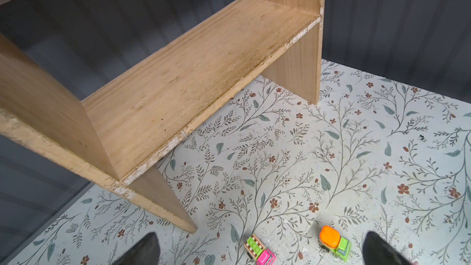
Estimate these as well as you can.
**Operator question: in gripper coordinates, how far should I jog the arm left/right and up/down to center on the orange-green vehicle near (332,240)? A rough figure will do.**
right: 11 centimetres, down: 20 centimetres

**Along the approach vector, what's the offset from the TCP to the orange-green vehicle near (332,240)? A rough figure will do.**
approximately 15 centimetres

